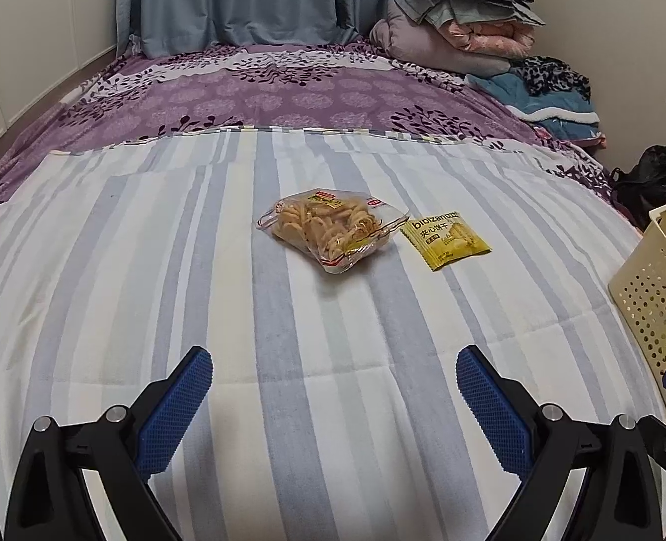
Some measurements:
Estimate depth: pixel (176,119).
The depth is 53.2 cm.
What depth does the camera see pixel (134,340) at?
Close to 17.4 cm.
Of pixel (295,133) and pixel (217,253), which has the smaller depth?
Pixel (217,253) sits closer.
Determine whether pixel (549,342) is located at a distance greater than 40 cm from the camera. Reply YES or NO.
NO
Find the distance between pixel (485,64) and the camera.
That's 94.3 cm.
please estimate depth for pixel (89,273)
The camera is 20.4 cm from pixel (89,273).
